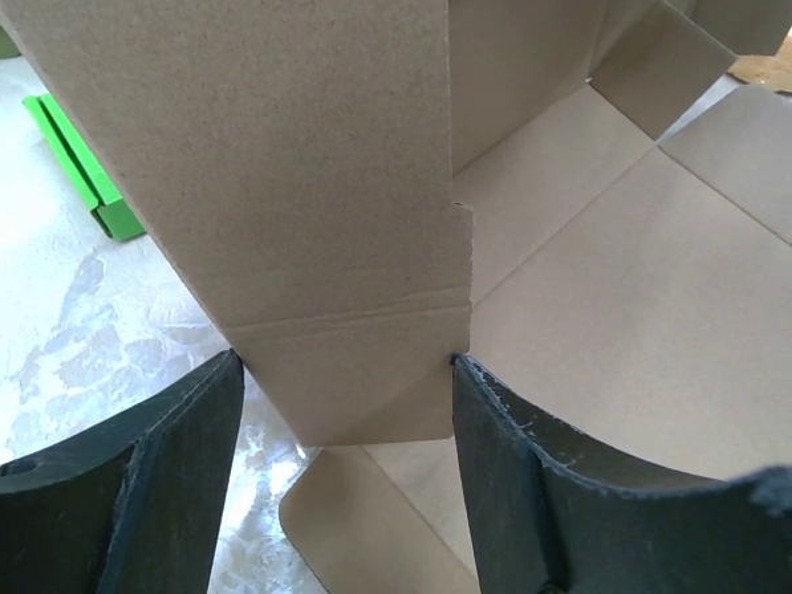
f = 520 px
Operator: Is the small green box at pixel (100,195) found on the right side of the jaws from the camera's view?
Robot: Nope
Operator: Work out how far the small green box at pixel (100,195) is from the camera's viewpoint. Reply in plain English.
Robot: Approximately 230 mm.
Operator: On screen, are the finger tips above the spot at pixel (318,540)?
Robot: Yep.
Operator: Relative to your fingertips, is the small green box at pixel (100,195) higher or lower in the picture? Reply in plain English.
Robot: The small green box at pixel (100,195) is higher in the picture.
